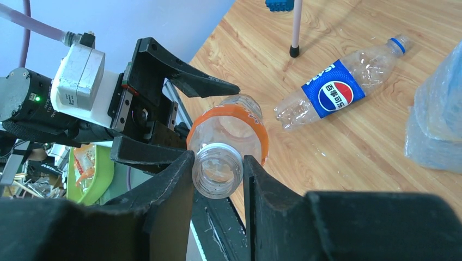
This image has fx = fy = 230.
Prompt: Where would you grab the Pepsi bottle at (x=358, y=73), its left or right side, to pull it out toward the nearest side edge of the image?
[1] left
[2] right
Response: [2] right

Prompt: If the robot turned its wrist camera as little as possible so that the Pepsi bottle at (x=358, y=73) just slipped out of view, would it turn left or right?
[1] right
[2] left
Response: [2] left

